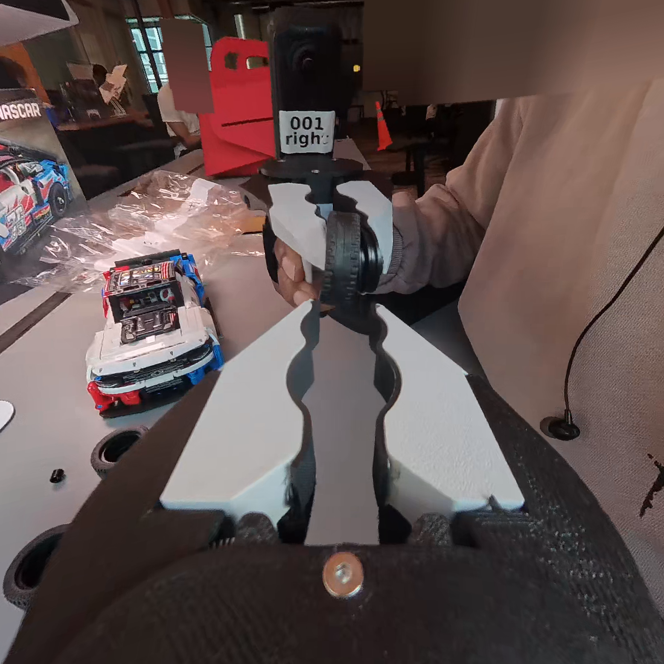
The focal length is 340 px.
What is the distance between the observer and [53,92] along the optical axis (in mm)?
2896

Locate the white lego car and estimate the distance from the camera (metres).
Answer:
(153,337), 0.349 metres

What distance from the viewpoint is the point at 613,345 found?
0.18 m

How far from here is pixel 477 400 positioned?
0.277 feet

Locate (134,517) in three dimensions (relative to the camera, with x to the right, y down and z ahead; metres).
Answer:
(-0.035, 0.033, 0.062)

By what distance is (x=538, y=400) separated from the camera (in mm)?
227

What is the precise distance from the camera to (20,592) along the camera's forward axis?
0.20m

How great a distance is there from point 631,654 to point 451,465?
0.03 m

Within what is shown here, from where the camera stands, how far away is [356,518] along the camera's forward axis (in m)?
0.23

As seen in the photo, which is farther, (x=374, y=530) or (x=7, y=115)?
(x=7, y=115)

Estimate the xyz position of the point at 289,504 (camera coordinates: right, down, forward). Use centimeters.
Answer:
(-0.9, 3.6, 7.2)

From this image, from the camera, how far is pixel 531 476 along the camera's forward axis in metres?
0.07

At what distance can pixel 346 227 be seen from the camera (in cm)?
14.6

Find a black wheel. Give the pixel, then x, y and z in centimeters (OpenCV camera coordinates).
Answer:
(348, 257), at (0.7, -3.1, 14.5)

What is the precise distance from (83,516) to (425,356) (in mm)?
85

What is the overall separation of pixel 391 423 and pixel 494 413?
0.03 m

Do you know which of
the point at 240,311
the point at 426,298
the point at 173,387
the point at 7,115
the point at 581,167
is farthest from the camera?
the point at 7,115

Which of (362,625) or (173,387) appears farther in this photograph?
(173,387)

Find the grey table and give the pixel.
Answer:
(24,417)

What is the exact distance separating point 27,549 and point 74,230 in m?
0.50
